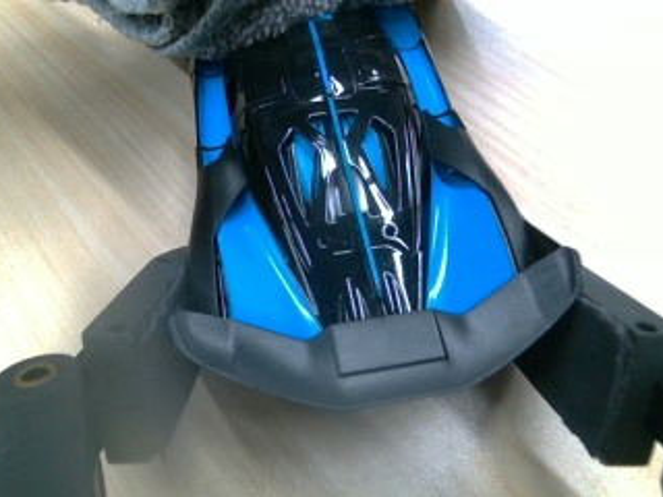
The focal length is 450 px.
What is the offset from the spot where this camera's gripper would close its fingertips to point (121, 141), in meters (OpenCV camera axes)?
(-0.069, -0.039, 0.022)

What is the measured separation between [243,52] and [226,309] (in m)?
0.06

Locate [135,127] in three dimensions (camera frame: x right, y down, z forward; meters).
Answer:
(-0.061, -0.038, 0.137)

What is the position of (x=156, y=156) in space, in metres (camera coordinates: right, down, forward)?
(-0.052, -0.027, 0.132)

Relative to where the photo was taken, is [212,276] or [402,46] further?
[402,46]

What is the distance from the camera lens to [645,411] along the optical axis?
0.212ft

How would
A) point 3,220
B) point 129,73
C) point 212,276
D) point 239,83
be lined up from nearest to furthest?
point 212,276
point 239,83
point 3,220
point 129,73

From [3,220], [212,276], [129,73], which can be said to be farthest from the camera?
[129,73]

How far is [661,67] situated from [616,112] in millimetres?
31

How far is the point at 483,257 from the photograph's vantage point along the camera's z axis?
0.07 m

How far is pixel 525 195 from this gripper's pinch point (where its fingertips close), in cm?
5.5

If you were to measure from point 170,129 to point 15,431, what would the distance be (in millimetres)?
106

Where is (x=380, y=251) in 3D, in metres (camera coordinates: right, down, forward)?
(0.008, 0.000, 0.072)

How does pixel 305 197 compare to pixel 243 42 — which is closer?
pixel 305 197

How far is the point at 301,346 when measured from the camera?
0.06 meters

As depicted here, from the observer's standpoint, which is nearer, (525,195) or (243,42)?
(243,42)

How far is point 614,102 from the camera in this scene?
0.15 m

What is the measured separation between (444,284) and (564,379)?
0.03 meters

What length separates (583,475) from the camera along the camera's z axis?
0.301 feet

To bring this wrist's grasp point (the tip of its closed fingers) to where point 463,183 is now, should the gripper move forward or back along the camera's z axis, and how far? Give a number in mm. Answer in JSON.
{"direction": "back", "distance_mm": 33}

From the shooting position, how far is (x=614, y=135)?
139mm

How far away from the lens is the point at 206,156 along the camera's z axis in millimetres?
90

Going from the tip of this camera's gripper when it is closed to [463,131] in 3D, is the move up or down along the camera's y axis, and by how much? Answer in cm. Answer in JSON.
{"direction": "up", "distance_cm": 2.9}

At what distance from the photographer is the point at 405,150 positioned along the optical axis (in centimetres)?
8.1

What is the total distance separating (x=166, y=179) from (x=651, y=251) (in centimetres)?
13.2

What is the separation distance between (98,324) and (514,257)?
6.4 cm

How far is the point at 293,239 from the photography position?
0.241 feet
